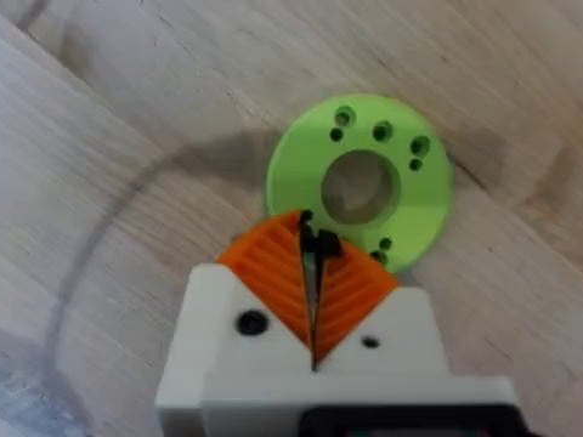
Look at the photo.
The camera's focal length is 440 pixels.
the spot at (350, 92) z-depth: 0.221 m
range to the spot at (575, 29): 0.223 m
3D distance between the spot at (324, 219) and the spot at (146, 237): 0.089 m
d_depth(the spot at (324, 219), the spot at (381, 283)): 0.041 m
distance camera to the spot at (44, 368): 0.227 m
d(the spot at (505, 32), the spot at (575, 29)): 0.037 m
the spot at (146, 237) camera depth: 0.223 m
